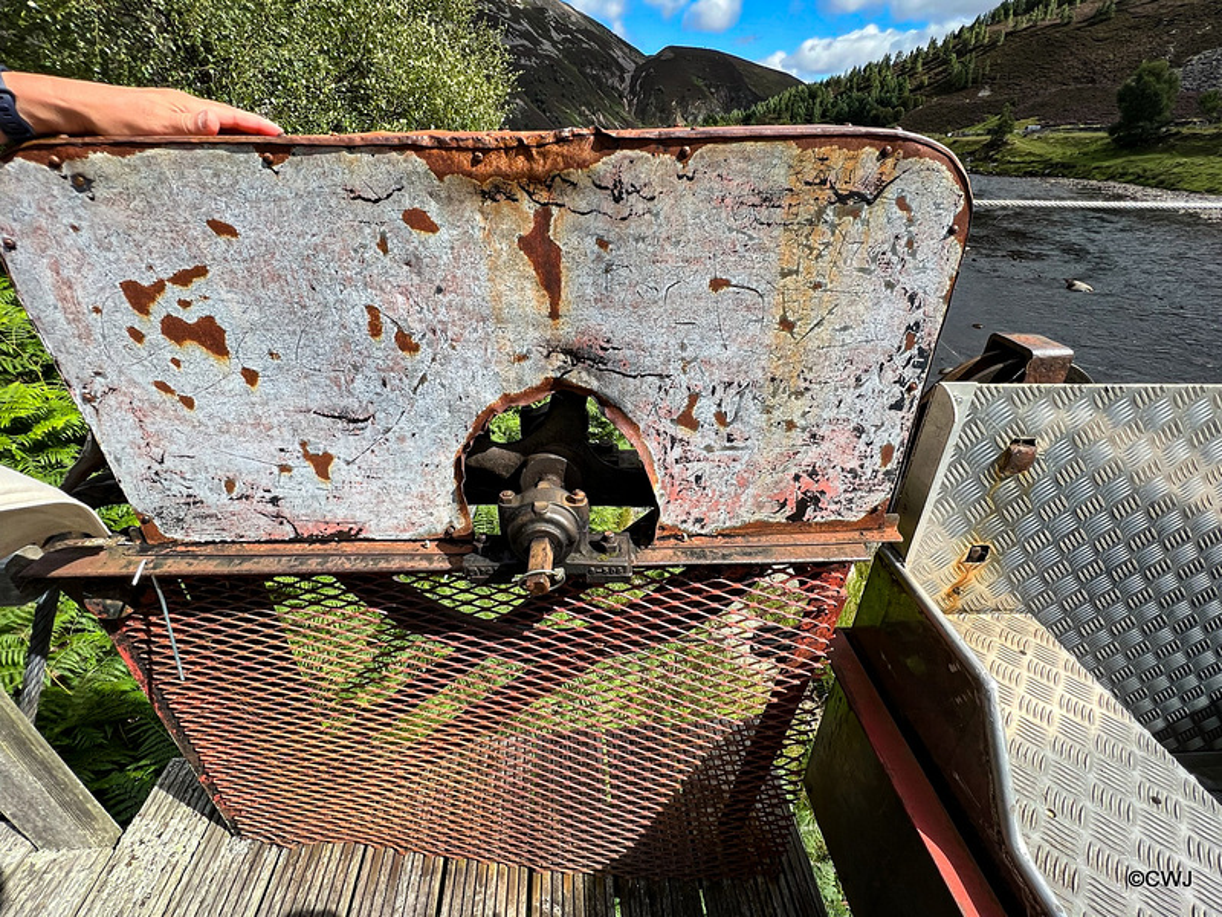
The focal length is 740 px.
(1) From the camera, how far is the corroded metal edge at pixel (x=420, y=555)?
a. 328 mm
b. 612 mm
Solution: b
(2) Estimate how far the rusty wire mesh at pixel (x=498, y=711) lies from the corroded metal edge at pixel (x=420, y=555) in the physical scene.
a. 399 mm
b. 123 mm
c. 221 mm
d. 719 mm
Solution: c
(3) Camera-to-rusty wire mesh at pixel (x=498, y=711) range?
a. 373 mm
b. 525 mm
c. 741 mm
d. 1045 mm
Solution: c
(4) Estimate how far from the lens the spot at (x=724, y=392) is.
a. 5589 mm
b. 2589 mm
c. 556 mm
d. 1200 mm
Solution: c
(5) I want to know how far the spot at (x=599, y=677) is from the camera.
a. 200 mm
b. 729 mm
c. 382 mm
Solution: b
